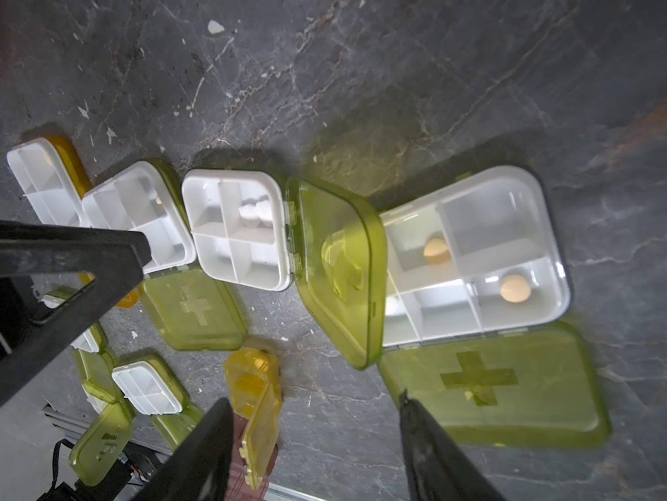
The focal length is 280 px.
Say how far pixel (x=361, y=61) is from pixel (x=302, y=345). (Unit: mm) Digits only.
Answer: 170
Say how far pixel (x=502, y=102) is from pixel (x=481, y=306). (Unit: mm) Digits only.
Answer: 80
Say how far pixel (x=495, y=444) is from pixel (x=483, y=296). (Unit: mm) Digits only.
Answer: 101
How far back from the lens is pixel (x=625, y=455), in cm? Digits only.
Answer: 15
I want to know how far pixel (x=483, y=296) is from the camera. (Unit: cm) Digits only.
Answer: 13
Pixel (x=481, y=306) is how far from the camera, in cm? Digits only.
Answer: 13
